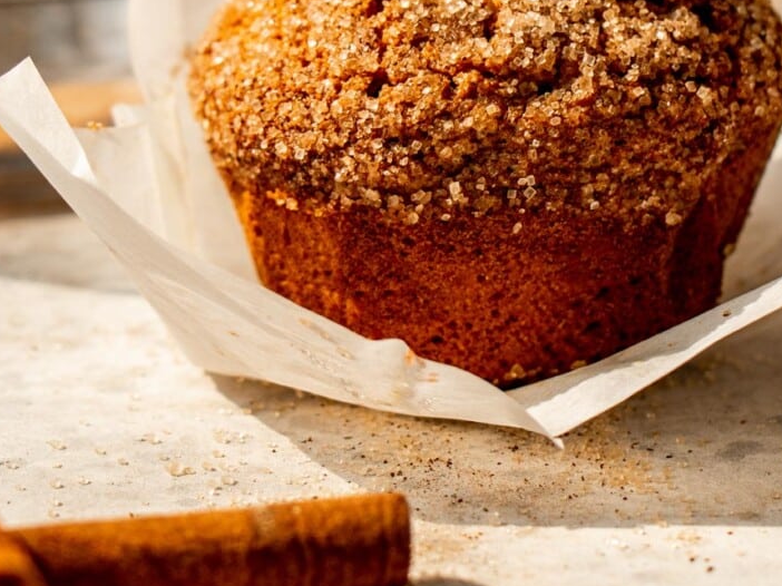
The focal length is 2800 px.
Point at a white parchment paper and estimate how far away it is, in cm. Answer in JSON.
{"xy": [203, 236], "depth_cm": 37.7}
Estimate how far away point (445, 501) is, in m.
0.33
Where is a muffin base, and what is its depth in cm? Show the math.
Pixel: (506, 274)
Endpoints: (264, 279), (720, 270)
Size in the image = √((720 - 264)² + (279 - 270)²) = 456 px
Actual size ≈ 5.7 cm
Distance = focal length · actual size / size in the image = 2800 · 5.7 / 456 = 35.0 cm
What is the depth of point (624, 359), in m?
0.35
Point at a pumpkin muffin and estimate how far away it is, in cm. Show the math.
Pixel: (492, 108)
Endpoints: (191, 80), (776, 132)
Size in the image = √((776 - 191)² + (132 - 80)²) = 587 px
Actual size ≈ 7.4 cm
Distance = focal length · actual size / size in the image = 2800 · 7.4 / 587 = 35.3 cm
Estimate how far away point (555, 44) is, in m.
0.34
